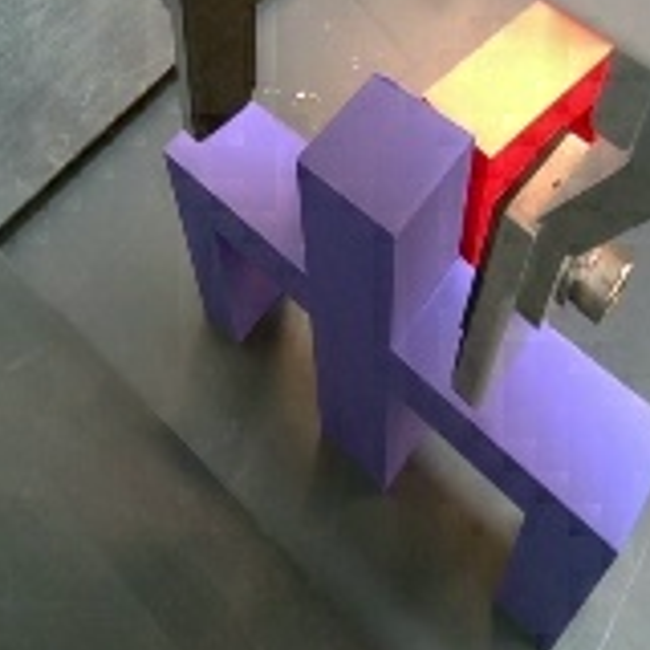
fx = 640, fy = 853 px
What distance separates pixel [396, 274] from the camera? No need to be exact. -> The camera is 15 cm from pixel [396, 274].
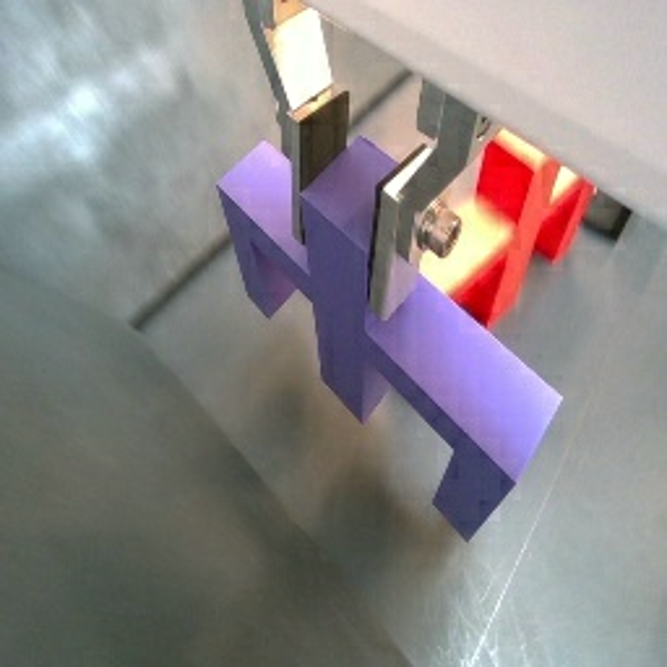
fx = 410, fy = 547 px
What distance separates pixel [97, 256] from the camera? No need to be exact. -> The camera is 28 cm from pixel [97, 256].
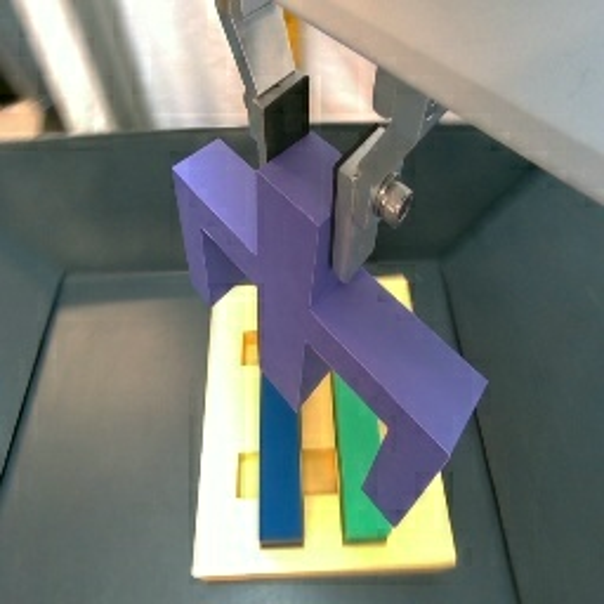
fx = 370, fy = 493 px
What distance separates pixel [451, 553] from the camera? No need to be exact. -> The camera is 32 cm from pixel [451, 553].
